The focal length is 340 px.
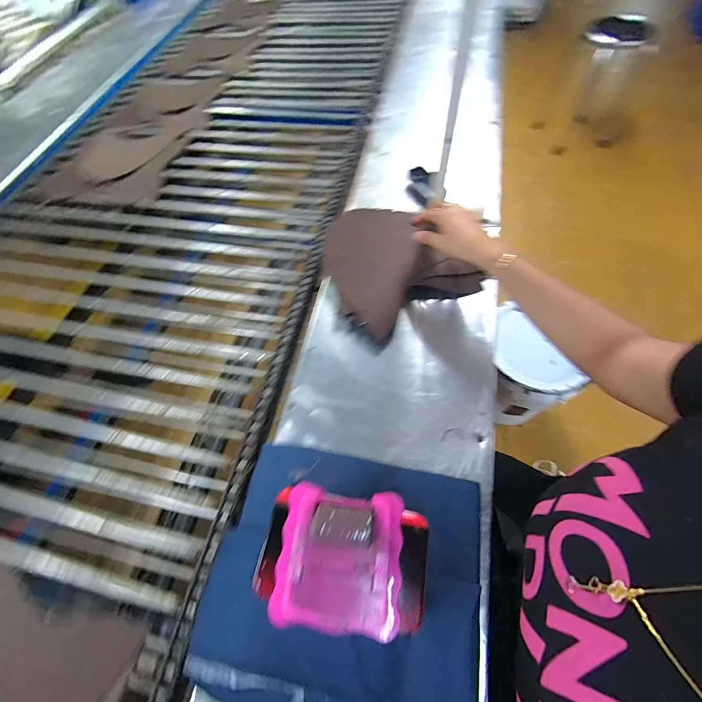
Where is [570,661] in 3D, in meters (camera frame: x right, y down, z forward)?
(0.142, 0.201, 0.218)

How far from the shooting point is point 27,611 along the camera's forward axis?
41.6 cm

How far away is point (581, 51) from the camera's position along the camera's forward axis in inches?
60.26

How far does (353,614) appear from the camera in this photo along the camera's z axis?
0.893 ft

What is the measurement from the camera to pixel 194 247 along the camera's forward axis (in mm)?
712

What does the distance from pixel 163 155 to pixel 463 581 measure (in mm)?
1120

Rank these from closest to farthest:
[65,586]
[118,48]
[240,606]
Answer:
1. [240,606]
2. [65,586]
3. [118,48]

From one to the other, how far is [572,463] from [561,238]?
1135 mm

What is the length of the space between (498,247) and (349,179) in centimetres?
45.3

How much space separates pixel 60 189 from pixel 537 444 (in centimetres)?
158.1

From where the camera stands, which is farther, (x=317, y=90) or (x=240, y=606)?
(x=317, y=90)

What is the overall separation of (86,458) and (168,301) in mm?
295

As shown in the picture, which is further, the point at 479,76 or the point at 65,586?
the point at 479,76

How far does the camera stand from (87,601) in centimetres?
42.4

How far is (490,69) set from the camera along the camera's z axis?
40.36 inches

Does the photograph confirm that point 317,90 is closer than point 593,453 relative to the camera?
Yes

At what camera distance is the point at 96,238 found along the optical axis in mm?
748

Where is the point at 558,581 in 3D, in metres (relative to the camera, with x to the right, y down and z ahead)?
(0.151, 0.168, 0.245)

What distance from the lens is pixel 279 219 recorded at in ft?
2.40

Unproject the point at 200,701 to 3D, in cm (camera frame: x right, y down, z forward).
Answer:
(-15.7, 36.6, 35.1)

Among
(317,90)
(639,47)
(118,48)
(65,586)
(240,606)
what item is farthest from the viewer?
(639,47)

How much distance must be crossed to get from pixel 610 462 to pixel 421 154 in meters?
0.77

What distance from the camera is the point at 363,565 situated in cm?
29.0
